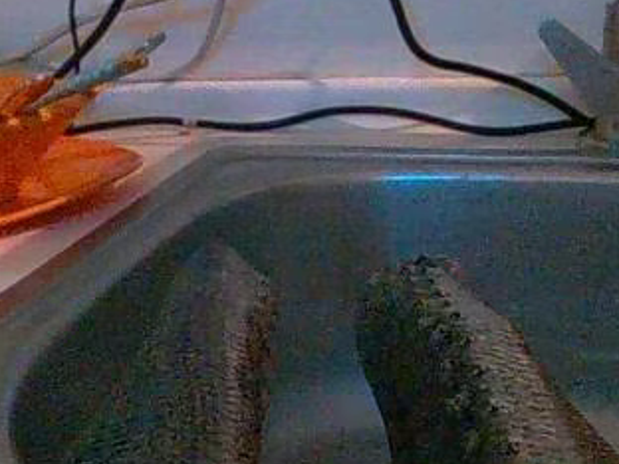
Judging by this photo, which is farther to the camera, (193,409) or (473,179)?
(473,179)

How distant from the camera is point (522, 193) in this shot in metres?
0.474

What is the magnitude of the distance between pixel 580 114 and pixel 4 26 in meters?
0.430

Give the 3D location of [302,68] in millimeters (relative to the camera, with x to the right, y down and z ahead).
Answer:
(-6, -118, 575)

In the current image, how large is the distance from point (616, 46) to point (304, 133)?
207mm

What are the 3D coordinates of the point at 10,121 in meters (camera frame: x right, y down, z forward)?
(-0.145, -0.053, 0.379)

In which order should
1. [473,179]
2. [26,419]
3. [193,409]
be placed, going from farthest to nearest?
[473,179]
[26,419]
[193,409]

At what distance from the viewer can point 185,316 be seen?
0.081m

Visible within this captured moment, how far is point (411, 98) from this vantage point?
0.555 metres

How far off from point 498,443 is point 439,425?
10 millimetres

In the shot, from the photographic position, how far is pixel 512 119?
21.16 inches

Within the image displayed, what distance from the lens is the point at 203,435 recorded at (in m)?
0.065

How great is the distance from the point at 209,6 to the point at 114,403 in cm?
53.1

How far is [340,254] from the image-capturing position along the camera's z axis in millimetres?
491

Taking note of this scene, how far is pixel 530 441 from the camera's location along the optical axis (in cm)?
6.6

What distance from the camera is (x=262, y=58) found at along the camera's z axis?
57.9 cm

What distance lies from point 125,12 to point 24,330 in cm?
34.4

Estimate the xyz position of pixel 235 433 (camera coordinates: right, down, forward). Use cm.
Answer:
(-0.6, 1.7, 6.6)

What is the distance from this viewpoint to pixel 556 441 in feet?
0.220

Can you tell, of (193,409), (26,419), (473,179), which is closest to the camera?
(193,409)

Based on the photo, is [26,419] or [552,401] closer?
[552,401]

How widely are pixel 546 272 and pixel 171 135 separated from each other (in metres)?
0.272
